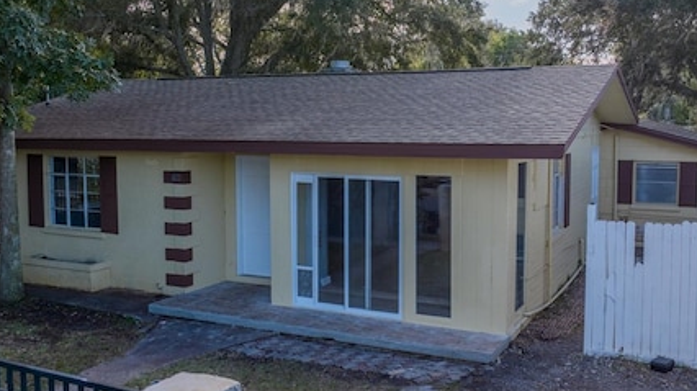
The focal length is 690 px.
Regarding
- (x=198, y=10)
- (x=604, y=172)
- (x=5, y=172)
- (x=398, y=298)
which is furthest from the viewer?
(x=198, y=10)

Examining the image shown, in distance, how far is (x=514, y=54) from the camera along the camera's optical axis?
114 ft

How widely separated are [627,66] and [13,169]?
21826mm

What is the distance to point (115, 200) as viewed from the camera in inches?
444

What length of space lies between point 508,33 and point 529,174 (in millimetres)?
49514

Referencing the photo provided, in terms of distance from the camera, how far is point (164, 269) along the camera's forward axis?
1095cm

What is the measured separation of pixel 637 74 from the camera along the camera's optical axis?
82.8ft

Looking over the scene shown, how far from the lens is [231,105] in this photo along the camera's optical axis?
11.8 meters

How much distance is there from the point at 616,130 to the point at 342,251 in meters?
9.10

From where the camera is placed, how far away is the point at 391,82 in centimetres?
1186

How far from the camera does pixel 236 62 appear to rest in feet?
76.3

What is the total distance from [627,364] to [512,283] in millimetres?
1570

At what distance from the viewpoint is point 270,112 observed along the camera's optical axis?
35.6ft

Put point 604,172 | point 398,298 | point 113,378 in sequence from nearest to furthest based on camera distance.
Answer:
point 113,378 < point 398,298 < point 604,172

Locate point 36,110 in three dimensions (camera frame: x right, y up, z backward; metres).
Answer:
(-6.00, 1.64, -13.31)

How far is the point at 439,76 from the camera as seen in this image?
11882 mm

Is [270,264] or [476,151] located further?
[270,264]

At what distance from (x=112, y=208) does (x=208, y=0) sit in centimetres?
1252

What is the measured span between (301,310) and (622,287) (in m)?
4.15

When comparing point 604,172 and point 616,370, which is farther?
point 604,172

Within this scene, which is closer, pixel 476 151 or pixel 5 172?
pixel 476 151

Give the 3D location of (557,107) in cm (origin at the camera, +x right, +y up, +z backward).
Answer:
(268, 114, -875)

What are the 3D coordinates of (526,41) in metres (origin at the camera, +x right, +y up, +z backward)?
(7.65, 6.62, -29.27)
